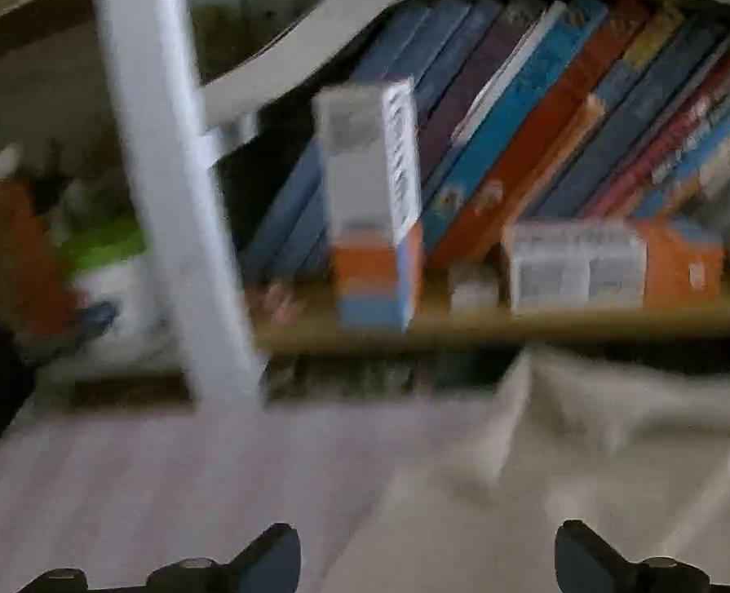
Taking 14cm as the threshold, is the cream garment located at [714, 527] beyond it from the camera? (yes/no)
yes

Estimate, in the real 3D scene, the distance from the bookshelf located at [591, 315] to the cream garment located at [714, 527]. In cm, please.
15.4cm

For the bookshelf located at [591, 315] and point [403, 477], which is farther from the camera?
the bookshelf located at [591, 315]

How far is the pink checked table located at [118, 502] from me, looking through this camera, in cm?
30.9cm

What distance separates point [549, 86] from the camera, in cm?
35.8cm

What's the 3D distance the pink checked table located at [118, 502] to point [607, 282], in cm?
31.5cm

